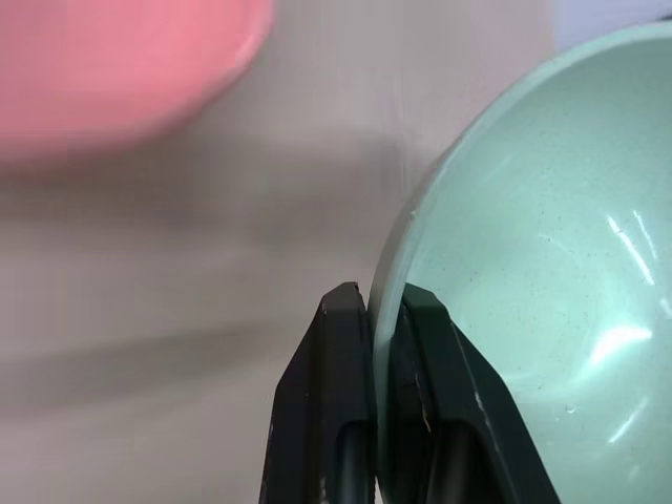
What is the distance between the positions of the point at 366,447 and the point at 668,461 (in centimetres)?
13.1

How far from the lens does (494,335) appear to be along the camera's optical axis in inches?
5.09

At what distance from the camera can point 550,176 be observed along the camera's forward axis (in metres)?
0.123

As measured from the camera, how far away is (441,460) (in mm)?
61

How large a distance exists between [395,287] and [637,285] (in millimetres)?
117

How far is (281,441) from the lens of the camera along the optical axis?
6.0 cm

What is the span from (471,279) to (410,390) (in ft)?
0.217

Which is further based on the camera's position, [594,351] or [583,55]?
[594,351]

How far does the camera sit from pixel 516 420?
6.2 cm

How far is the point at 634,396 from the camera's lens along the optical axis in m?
0.139

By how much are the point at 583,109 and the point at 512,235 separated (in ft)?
0.128

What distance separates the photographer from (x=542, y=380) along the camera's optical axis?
13.6cm

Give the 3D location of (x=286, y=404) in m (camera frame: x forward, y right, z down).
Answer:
(0.064, -0.007, 0.024)

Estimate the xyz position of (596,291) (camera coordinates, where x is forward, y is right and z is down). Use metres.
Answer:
(0.139, 0.090, 0.013)

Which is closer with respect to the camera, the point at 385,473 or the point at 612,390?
the point at 385,473

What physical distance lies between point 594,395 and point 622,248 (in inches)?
1.99

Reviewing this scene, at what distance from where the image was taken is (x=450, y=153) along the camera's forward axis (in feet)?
0.241

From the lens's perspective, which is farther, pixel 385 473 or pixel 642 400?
pixel 642 400

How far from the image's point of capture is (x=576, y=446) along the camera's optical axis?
5.27 inches

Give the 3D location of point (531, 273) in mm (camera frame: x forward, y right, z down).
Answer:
(132, 64, 7)
